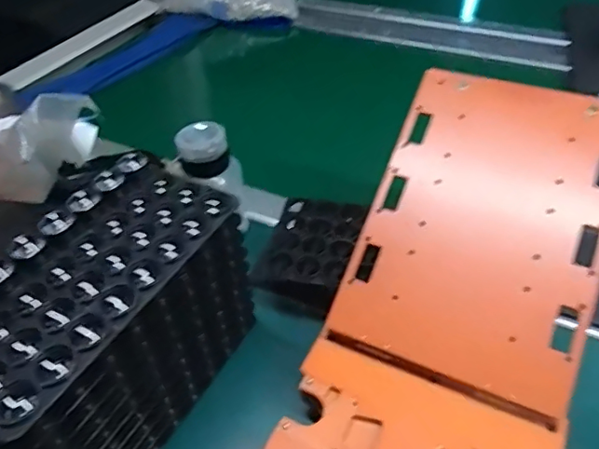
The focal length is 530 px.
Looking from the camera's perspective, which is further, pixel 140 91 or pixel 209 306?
pixel 140 91

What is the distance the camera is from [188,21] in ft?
2.975

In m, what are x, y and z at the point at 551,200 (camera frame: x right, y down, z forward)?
(0.179, -0.017, 0.382)

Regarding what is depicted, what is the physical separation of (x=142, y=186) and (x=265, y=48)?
0.608 m

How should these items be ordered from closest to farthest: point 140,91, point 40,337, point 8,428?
1. point 8,428
2. point 40,337
3. point 140,91

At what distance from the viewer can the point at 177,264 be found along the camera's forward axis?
318 millimetres

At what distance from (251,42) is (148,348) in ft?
2.306

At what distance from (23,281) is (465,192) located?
1.011 ft

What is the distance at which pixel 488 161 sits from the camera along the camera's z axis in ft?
1.328

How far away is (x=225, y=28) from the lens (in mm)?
895

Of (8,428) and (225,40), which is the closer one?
(8,428)

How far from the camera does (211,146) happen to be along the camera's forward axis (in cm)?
45.3

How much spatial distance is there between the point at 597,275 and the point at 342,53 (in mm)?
663

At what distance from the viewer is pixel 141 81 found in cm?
81.9

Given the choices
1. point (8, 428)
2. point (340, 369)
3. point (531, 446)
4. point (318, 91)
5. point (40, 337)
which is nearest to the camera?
point (8, 428)

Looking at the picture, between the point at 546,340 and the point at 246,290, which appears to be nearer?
the point at 546,340

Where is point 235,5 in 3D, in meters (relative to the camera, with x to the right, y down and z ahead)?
(-0.108, -0.369, 0.872)

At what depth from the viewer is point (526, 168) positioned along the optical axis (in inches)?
15.61

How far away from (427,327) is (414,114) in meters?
0.174

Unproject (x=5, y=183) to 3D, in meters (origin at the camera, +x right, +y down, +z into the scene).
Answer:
(-0.310, -0.044, 0.541)

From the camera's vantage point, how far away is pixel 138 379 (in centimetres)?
32.8

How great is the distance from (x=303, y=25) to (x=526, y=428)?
2.404 feet

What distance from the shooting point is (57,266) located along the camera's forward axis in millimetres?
321
